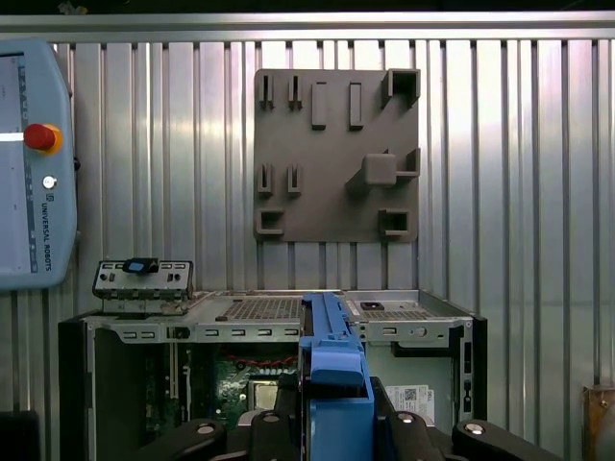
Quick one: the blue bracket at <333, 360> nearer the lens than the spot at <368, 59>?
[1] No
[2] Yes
2
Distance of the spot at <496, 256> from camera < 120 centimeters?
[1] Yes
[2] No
1
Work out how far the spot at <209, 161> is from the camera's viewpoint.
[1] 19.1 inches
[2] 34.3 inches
1
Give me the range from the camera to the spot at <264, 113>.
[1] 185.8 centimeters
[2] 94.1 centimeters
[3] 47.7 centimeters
3
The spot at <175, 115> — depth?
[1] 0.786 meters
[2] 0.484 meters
2
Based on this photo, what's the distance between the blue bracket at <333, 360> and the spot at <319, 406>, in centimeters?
1.5 centimeters.
